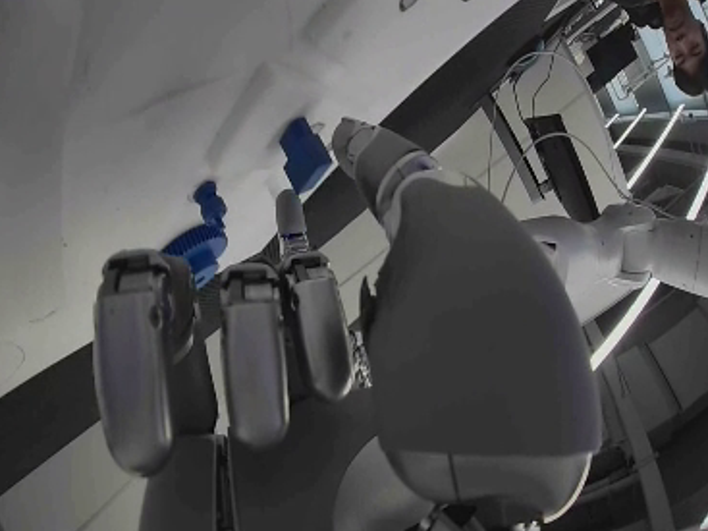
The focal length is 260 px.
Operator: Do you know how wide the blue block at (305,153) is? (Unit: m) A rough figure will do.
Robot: 0.02
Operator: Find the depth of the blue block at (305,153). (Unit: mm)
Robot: 124
